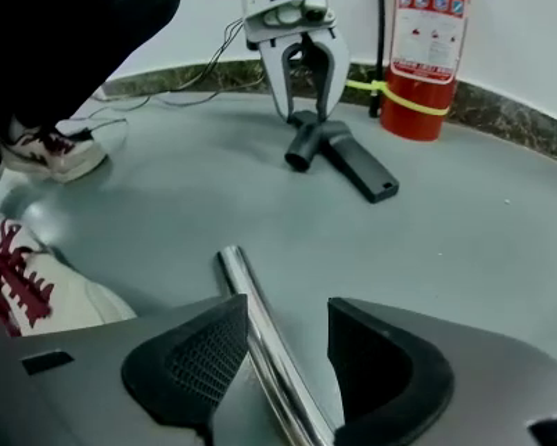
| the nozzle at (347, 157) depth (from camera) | 27.6cm |
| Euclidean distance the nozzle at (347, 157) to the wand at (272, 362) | 25.8cm |
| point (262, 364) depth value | 15.3cm |
